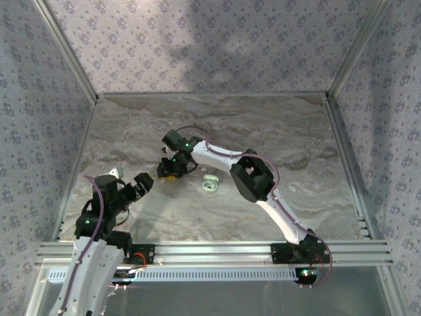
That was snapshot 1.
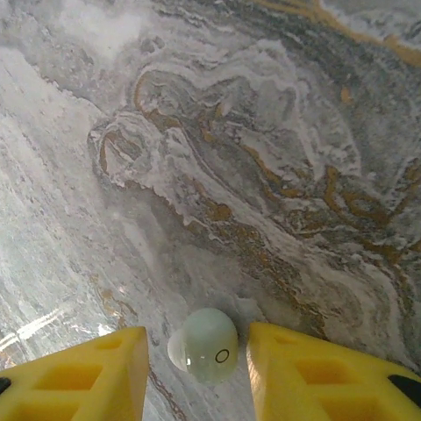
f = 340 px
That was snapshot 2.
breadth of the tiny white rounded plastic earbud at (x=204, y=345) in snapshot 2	0.018 meters.
